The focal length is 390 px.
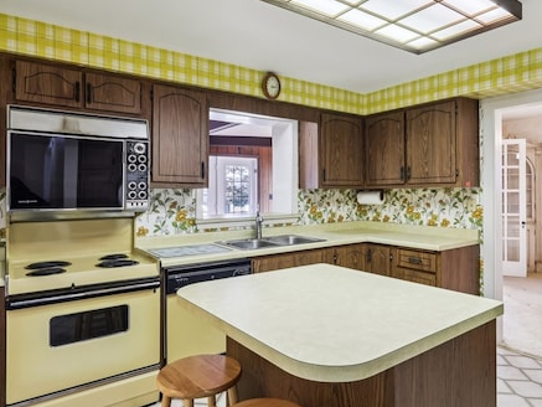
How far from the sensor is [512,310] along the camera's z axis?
4024 millimetres

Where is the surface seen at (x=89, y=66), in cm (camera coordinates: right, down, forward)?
(-118, -90, 262)

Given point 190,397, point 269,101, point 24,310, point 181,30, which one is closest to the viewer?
point 190,397

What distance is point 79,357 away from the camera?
7.59ft

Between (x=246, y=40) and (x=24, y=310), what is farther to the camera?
(x=246, y=40)

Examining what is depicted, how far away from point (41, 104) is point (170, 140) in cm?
80

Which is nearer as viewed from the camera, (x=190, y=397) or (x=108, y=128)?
(x=190, y=397)

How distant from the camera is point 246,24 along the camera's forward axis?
2417 millimetres

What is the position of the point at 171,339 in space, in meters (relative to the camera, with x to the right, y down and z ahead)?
(-0.63, 0.87, 2.62)

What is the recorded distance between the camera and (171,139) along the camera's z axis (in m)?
2.91

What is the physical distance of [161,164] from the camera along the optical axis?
2.87 metres

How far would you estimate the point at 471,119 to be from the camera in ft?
10.8

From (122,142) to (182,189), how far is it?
0.70m

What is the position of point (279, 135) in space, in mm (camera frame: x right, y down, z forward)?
(97, -700, 4000)

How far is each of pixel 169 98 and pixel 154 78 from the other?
0.55 feet

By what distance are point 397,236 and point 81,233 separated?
2.67 metres

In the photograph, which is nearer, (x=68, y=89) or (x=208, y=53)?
(x=68, y=89)

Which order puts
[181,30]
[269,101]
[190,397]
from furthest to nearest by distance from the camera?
[269,101] → [181,30] → [190,397]

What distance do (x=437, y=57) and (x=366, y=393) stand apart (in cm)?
266

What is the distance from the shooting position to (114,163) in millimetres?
2586

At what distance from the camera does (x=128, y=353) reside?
246 centimetres

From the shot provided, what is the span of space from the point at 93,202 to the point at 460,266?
2.83m

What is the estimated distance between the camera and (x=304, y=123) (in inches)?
150
